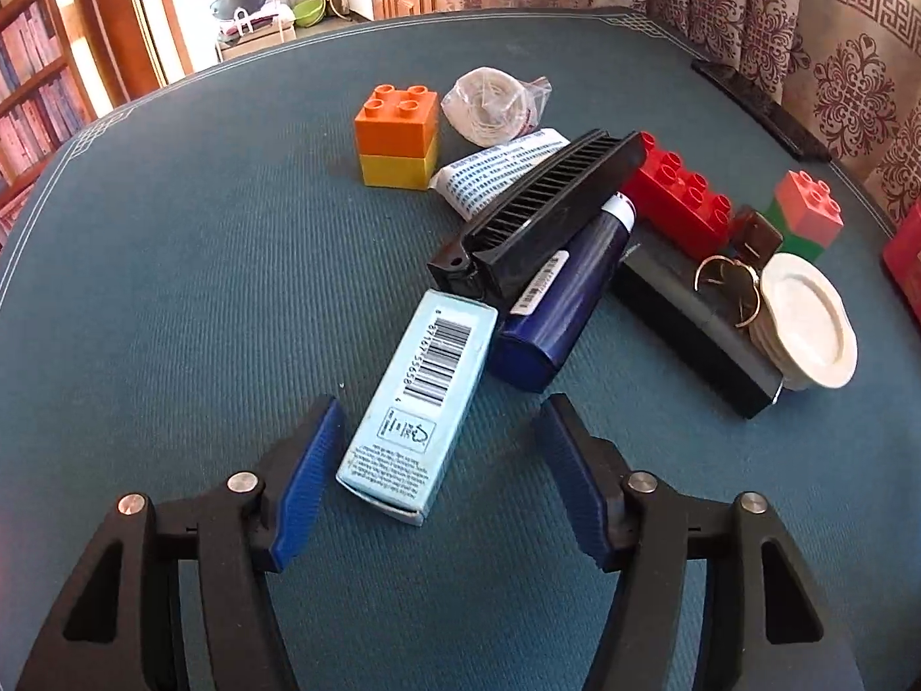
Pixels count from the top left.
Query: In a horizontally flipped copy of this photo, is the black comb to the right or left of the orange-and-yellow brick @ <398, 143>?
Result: Left
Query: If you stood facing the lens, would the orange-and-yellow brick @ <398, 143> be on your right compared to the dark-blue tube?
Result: Yes
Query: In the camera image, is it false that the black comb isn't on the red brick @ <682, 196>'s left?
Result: Yes
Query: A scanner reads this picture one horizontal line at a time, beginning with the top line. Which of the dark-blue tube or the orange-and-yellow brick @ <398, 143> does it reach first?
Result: The orange-and-yellow brick
